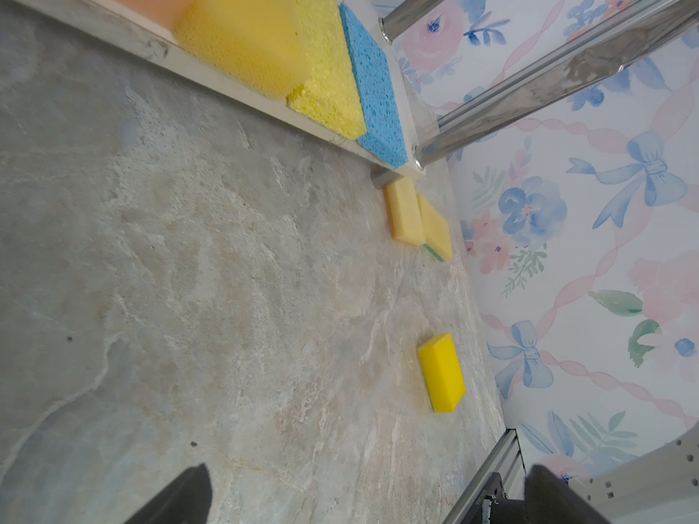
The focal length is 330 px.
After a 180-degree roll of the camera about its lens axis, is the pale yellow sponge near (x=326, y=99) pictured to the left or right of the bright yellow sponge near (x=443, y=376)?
Right

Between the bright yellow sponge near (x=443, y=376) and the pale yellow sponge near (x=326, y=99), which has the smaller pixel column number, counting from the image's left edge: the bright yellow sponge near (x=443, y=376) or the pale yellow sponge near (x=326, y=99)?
The pale yellow sponge

